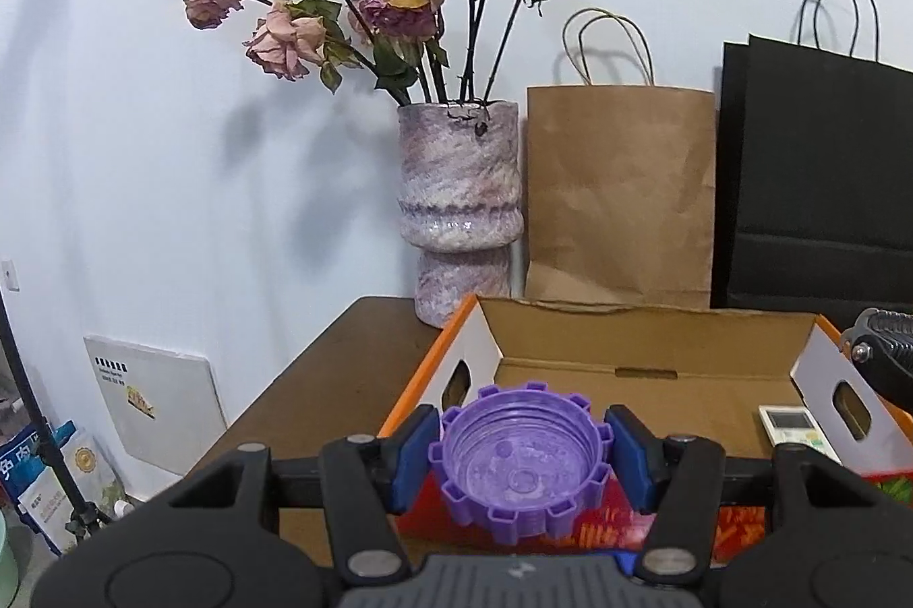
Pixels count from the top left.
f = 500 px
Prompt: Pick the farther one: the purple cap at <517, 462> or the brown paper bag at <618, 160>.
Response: The brown paper bag.

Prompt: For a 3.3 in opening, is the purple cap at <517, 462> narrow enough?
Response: Yes.

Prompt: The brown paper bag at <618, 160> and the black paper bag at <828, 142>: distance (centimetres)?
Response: About 22.6 cm.

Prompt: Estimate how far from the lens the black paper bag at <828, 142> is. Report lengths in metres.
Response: About 0.426 m.

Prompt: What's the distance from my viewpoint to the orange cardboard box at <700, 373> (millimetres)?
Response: About 451 mm.

